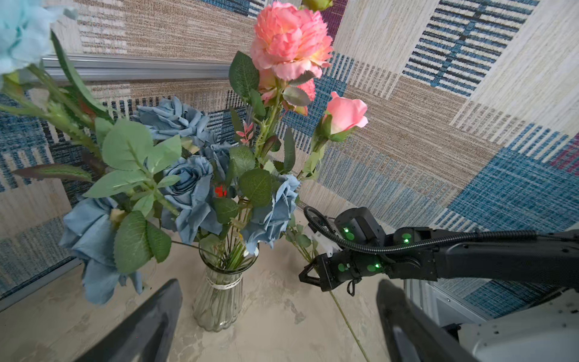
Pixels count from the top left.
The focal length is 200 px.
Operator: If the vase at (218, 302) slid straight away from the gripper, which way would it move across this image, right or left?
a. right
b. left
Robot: b
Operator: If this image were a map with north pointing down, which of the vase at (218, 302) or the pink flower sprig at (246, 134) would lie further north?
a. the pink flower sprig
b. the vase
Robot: b
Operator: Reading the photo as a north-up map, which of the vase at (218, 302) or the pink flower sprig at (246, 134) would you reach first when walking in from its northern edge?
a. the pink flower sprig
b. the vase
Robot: a
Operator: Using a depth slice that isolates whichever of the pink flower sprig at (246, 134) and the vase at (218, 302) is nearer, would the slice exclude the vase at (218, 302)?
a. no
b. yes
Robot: b
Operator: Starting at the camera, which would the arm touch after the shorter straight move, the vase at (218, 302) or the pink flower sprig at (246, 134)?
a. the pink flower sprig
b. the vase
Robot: a
